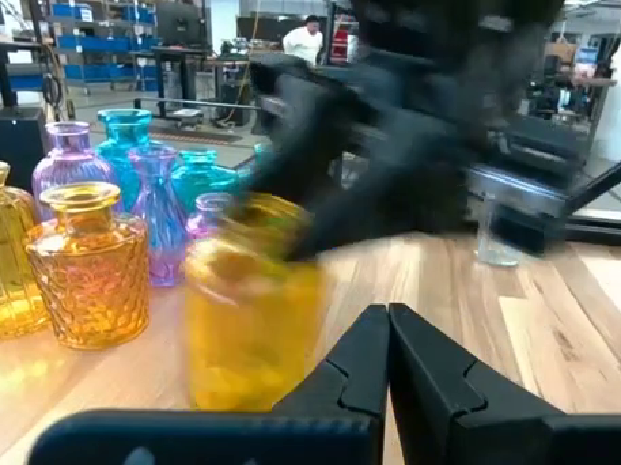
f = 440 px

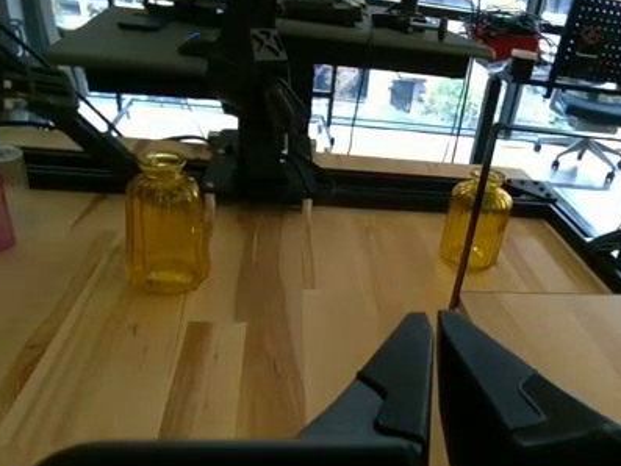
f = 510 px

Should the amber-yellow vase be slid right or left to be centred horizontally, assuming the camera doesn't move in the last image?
Right.

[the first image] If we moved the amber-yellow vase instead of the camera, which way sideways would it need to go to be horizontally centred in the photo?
Right.

